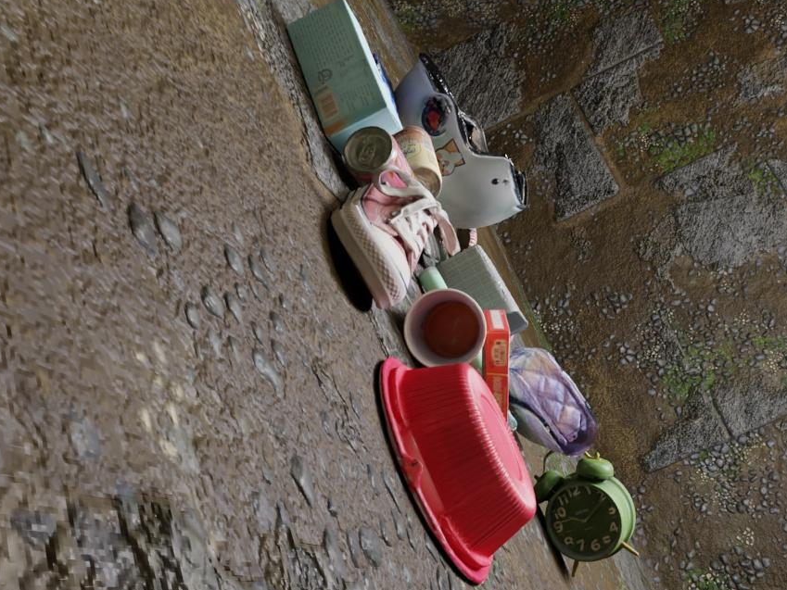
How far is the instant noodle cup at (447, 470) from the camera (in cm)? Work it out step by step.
Opposite edges: (389, 357), (485, 579)
Actual span ≈ 19.4 cm
Apparent span = √((485 − 389)² + (579 − 357)²) = 242 px
Focal length ≈ 850 px
Depth = focal length × actual span ÷ apparent span = 850 × 19.4 ÷ 242 = 68.1 cm
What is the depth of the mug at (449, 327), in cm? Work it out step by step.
Opposite edges: (403, 327), (485, 327)
Actual span ≈ 8.2 cm
Apparent span = 485 − 403 = 82 px
Depth = focal length × actual span ÷ apparent span = 850 × 8.2 ÷ 82 = 85.0 cm
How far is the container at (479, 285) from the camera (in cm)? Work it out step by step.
Opposite edges: (462, 249), (513, 334)
Actual span ≈ 13.3 cm
Apparent span = √((513 − 462)² + (334 − 249)²) = 99 px
Depth = focal length × actual span ÷ apparent span = 850 × 13.3 ÷ 99 = 114.2 cm
